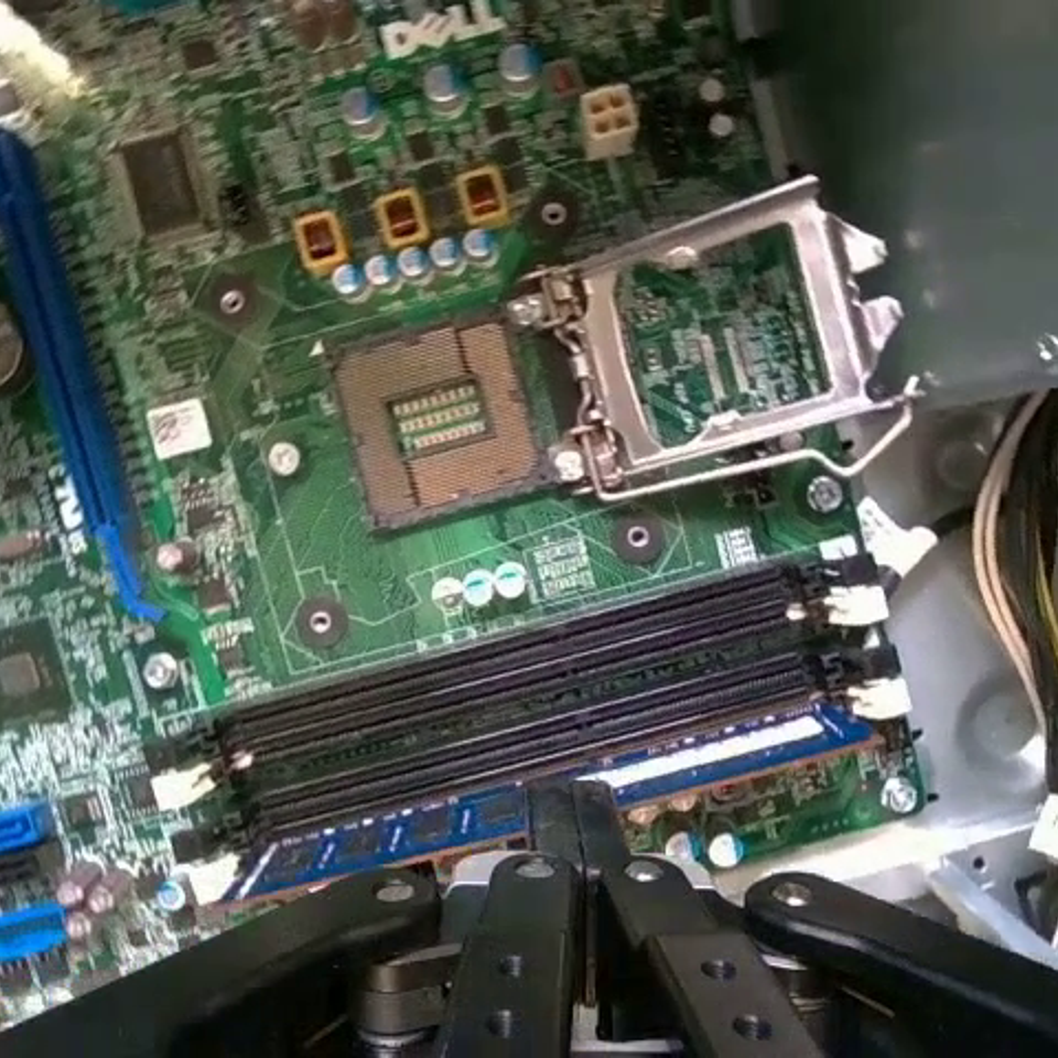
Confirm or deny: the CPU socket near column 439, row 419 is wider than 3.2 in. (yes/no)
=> no
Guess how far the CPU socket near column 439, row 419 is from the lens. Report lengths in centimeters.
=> Close to 19.8 cm.
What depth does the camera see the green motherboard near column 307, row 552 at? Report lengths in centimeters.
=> Maybe 20.1 cm.
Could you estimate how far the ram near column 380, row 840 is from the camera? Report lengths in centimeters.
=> About 18.0 cm from the camera.
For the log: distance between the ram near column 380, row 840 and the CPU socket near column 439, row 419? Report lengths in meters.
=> Around 0.092 m.
